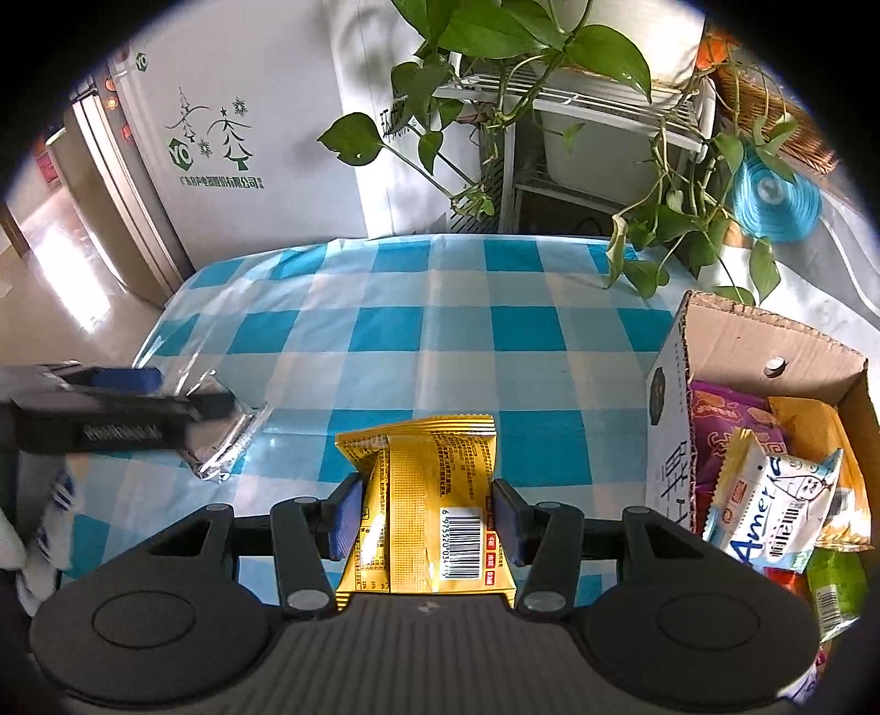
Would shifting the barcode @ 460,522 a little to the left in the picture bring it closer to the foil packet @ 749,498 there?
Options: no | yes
no
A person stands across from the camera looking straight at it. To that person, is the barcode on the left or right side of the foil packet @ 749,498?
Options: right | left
right
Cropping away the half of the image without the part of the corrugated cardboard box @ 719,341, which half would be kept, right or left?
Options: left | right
right
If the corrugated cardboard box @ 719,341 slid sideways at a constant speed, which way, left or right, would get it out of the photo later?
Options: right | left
left
